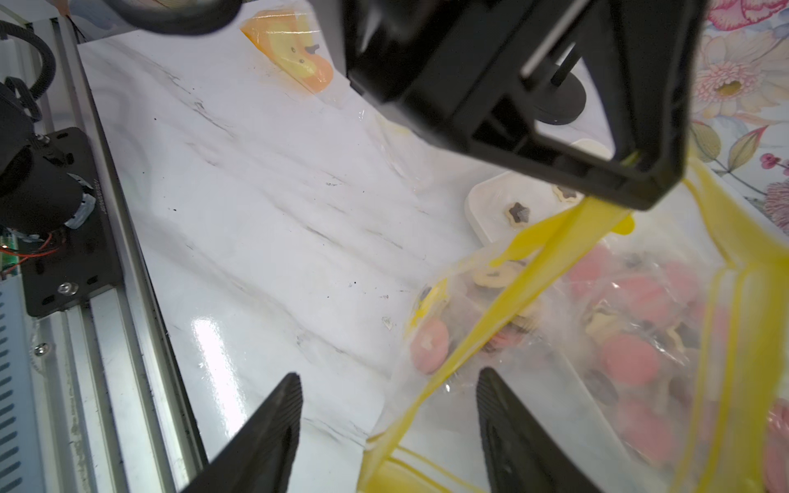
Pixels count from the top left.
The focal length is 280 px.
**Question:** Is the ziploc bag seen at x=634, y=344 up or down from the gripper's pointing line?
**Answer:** down

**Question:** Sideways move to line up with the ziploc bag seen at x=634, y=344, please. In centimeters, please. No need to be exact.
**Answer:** 23 to the right

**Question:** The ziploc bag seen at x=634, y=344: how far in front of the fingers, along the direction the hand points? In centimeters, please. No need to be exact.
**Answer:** 13

